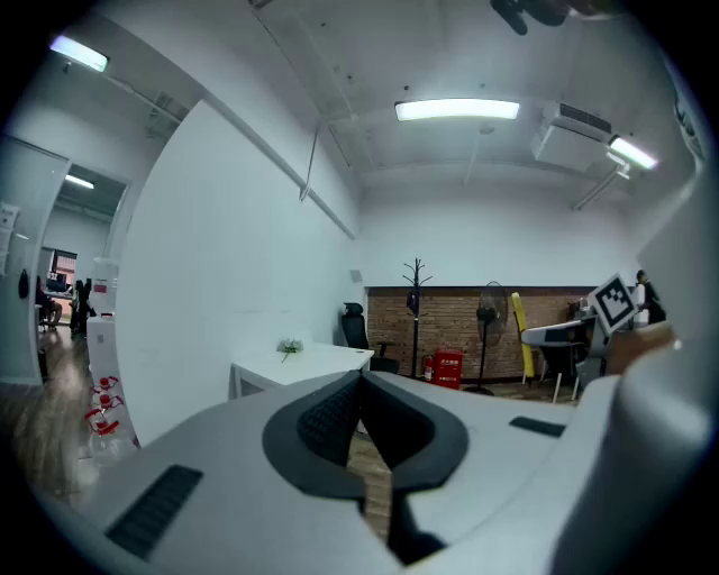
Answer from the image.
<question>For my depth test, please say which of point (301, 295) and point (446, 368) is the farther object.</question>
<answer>point (446, 368)</answer>
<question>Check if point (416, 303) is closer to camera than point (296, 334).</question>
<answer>no</answer>
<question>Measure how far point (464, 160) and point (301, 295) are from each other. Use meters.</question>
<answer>2.91</answer>
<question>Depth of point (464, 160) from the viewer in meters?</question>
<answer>1.94</answer>
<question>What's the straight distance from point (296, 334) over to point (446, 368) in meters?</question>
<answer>2.04</answer>
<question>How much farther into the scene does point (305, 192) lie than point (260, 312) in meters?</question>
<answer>0.36</answer>
